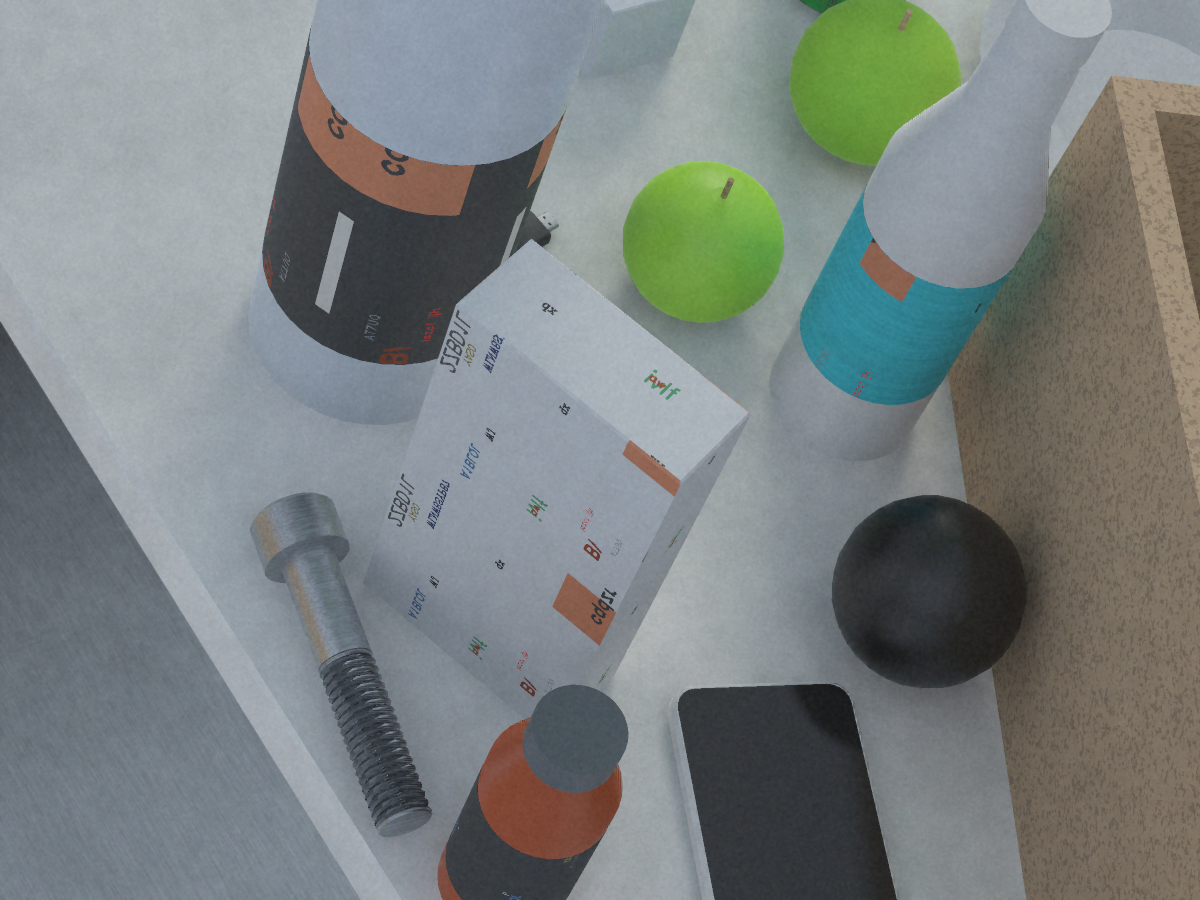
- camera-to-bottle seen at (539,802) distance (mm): 798
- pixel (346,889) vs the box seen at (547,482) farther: pixel (346,889)
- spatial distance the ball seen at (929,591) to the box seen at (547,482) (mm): 165
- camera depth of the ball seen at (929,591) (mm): 911
